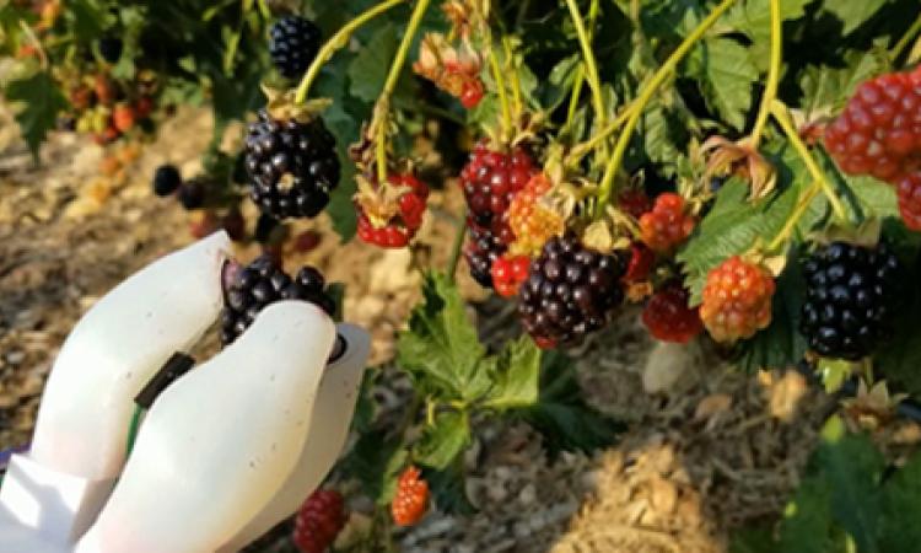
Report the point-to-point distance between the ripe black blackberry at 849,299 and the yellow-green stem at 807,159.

3.2 cm.

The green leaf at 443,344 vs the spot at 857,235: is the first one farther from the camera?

Yes.

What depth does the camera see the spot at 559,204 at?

51.6 cm.

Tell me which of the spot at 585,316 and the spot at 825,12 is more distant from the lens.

The spot at 825,12.

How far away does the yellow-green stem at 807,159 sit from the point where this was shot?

51.1 cm.

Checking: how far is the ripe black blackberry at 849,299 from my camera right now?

50.1 cm.

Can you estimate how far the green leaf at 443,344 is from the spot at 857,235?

18.9 cm.

